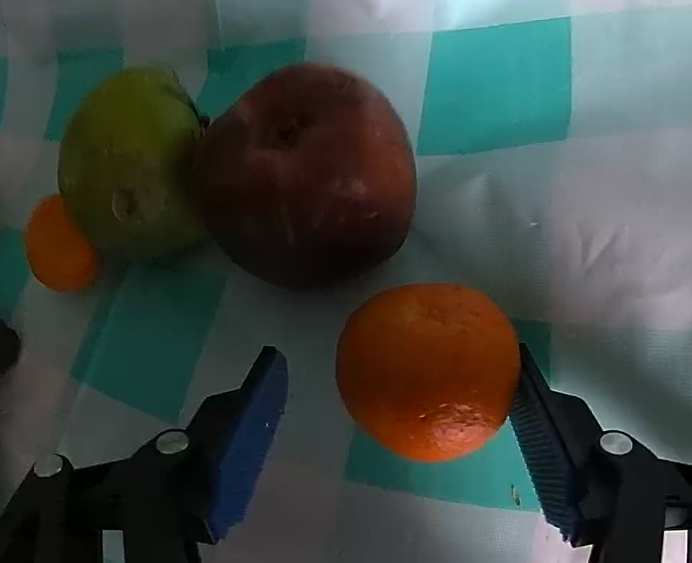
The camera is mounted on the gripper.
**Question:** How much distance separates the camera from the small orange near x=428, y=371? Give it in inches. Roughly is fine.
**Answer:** It's 3 in away.

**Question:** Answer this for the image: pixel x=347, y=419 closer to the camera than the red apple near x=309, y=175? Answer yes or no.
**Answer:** No

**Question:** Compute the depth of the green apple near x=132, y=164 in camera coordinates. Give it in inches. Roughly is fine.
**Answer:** I'd say 5 in.

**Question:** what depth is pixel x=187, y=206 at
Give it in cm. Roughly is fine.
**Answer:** Roughly 13 cm.

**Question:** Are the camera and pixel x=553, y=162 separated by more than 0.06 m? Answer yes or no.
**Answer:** Yes

